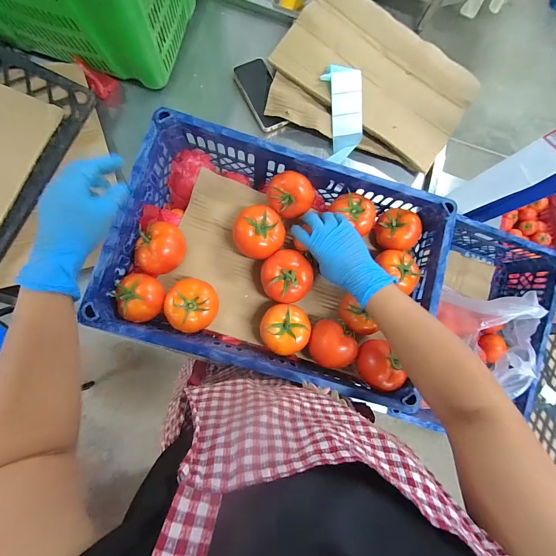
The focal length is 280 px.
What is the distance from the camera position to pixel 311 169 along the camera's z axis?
1.486 ft

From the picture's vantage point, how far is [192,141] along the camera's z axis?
46.9 cm

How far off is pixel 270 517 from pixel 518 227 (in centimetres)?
146.6

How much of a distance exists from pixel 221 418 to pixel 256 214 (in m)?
0.309

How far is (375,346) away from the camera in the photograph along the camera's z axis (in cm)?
42.0

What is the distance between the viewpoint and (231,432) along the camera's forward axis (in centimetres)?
21.8

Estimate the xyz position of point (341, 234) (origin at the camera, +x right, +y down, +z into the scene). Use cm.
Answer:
(9.4, -6.5, 41.6)

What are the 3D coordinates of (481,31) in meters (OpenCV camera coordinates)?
(1.084, -1.315, 1.494)

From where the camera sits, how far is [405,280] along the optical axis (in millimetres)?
452

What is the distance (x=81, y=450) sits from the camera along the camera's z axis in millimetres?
1117

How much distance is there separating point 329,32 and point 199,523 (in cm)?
82.7

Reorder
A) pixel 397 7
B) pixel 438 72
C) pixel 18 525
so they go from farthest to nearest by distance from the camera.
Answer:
1. pixel 397 7
2. pixel 438 72
3. pixel 18 525

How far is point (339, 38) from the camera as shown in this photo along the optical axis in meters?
0.617

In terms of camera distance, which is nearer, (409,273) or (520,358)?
(409,273)

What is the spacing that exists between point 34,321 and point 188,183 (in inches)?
12.42

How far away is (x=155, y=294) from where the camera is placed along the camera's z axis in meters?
0.421

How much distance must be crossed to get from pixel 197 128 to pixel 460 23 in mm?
1941

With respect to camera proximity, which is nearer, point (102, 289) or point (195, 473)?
point (195, 473)

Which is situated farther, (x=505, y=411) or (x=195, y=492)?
(x=505, y=411)

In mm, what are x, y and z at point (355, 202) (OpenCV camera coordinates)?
(128, -125, 464)

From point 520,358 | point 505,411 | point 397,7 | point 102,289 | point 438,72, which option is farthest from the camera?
point 397,7

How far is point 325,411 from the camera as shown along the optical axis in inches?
10.61

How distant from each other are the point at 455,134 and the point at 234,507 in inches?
84.22
